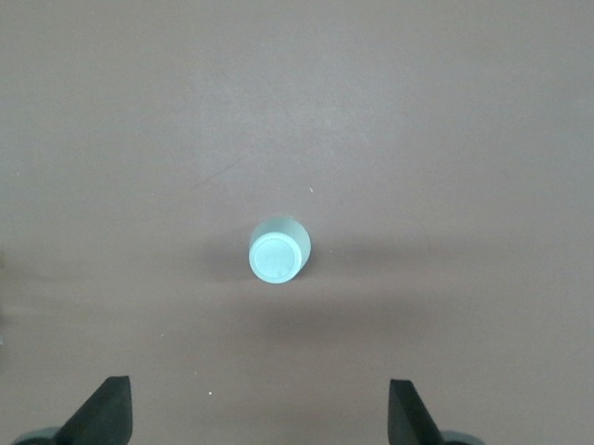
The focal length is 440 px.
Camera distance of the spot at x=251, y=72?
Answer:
Around 0.526 m.
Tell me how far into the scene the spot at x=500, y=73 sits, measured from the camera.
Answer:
Around 0.518 m.
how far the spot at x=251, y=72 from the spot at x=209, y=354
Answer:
Around 0.359 m.
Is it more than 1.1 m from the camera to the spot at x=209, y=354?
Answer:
No.
